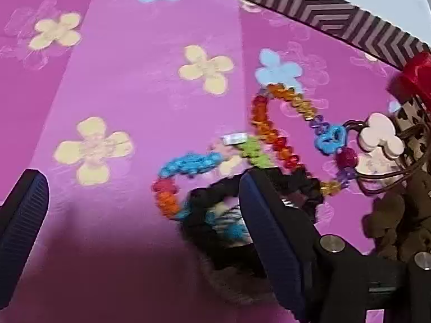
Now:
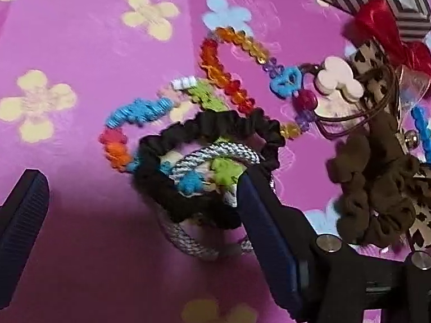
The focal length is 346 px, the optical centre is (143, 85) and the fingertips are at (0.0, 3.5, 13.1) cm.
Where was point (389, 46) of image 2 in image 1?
out of view
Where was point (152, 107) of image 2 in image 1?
[203, 160]
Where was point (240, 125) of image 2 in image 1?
[283, 182]
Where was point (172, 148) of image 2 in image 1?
[220, 201]
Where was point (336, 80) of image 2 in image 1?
[379, 137]
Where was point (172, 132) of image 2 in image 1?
[221, 186]
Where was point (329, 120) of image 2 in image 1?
[368, 177]
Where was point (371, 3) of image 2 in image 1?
[417, 58]
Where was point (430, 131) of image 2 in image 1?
out of view
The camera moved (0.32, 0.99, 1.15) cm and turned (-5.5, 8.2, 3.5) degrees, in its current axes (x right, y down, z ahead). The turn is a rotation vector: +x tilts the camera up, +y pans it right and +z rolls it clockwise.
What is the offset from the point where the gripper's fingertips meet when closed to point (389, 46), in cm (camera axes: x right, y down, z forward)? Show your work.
Same point in image 1: out of view, so can't triangulate
Estimated depth ≈ 21.2 cm
Right of the camera ≈ 18.5 cm
Down from the camera ≈ -2.9 cm
Offset = (right, down, depth) - fingertips = (18.5, -2.9, 21.2) - (0.0, 3.5, 13.1) = (18.5, -6.4, 8.1) cm
Between the fingers? no
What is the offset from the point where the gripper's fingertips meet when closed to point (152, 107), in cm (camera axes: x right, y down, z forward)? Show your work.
Same point in image 1: (203, 160)
Lens distortion: too large to triangulate
Estimated depth ≈ 17.0 cm
Right of the camera = (x - centre x) × depth / focal length = (152 - 143) × 17.0 / 346 = 0.4 cm
Down from the camera = (y - centre y) × depth / focal length = (107 - 85) × 17.0 / 346 = 1.1 cm
Offset = (right, down, depth) - fingertips = (0.4, 1.1, 17.0) - (0.0, 3.5, 13.1) = (0.4, -2.4, 3.9) cm
Between the fingers? no
